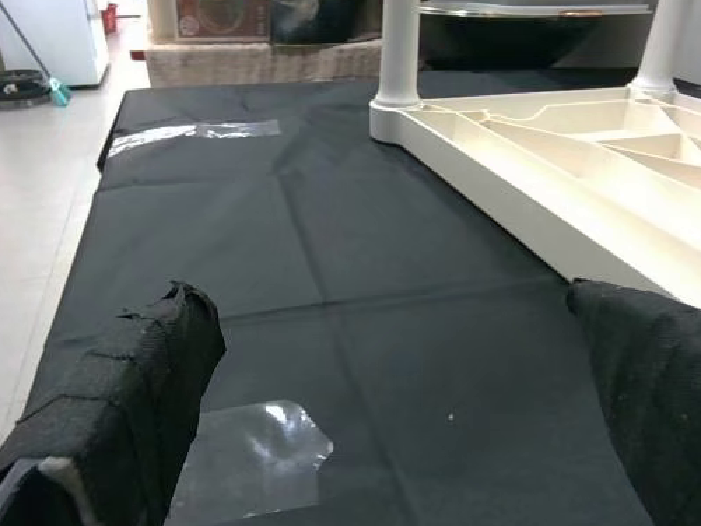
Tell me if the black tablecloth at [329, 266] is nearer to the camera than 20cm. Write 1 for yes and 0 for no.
0
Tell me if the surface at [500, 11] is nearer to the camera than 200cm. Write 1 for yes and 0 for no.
1
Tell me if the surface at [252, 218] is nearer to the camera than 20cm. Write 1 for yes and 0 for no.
0
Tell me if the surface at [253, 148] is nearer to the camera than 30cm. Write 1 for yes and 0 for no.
0
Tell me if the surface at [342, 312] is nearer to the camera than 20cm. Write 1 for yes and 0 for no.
0
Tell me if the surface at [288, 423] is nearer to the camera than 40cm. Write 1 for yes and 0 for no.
1
